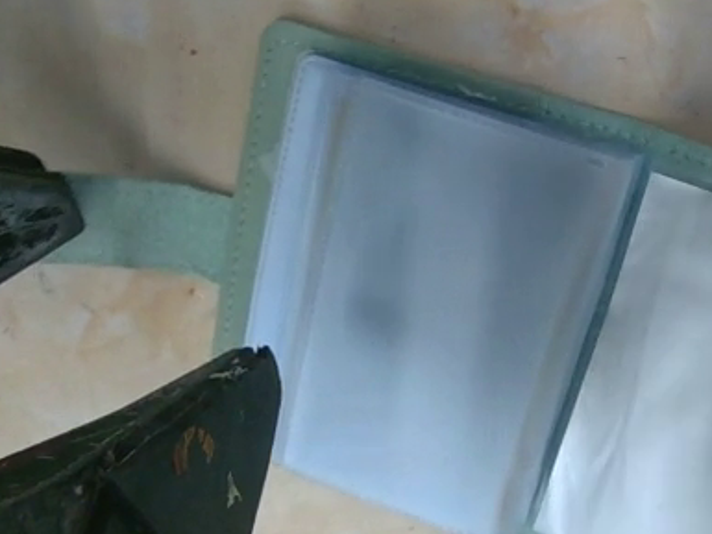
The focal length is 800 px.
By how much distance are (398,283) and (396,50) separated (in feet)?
0.157

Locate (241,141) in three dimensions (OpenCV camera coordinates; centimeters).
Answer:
(-2.4, -2.7, 18.3)

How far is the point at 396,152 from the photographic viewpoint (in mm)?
161

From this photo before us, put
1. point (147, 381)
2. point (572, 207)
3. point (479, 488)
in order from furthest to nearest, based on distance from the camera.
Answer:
point (147, 381), point (479, 488), point (572, 207)

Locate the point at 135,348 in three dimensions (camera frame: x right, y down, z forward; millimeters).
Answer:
(-52, 20, 211)

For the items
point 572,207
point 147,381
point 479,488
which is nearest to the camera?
point 572,207

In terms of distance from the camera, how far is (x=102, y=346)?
21.4 centimetres

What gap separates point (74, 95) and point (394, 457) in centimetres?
10.7

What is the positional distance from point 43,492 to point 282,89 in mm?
107

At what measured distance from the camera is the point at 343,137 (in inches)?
6.52

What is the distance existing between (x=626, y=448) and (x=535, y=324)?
0.108ft

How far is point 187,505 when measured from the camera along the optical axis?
11.5 centimetres

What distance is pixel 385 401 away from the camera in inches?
7.02

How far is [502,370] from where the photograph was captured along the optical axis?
0.166 meters

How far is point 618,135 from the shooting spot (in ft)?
0.502

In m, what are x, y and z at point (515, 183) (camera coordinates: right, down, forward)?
(0.031, -0.016, 0.153)

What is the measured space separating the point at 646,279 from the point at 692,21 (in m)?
0.051

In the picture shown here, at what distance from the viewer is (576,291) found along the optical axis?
6.15 inches

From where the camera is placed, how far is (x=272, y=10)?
6.71 inches

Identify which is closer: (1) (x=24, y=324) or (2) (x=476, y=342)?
(2) (x=476, y=342)

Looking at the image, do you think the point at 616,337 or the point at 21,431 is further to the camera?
the point at 21,431
